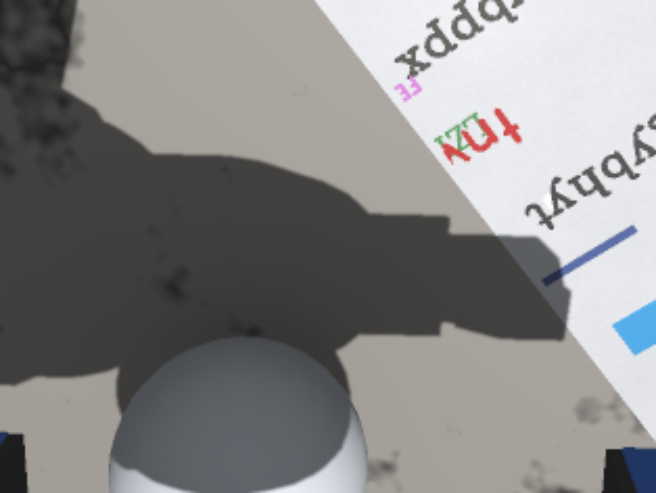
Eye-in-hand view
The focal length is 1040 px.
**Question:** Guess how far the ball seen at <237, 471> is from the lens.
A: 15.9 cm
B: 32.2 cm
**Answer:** A: 15.9 cm

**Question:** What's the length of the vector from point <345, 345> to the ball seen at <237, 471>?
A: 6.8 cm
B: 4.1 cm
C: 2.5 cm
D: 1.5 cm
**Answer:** B: 4.1 cm

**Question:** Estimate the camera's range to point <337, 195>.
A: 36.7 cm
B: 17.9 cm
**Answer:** B: 17.9 cm

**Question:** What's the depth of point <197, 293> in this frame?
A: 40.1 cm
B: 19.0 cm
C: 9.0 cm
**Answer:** B: 19.0 cm

